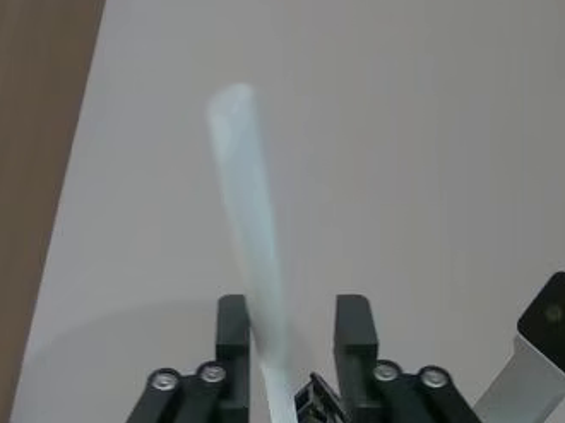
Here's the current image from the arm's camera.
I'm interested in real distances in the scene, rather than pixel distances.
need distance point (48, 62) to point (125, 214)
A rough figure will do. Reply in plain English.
Between point (48, 62) and point (125, 214), the distance is 19 centimeters.
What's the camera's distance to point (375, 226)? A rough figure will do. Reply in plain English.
Relative to the camera, point (375, 226) sits at a depth of 73 centimeters.
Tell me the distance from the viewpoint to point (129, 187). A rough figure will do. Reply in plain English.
From the lens, point (129, 187) is about 77 centimeters away.
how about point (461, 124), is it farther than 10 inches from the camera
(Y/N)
Y.
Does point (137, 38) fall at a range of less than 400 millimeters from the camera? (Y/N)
N.
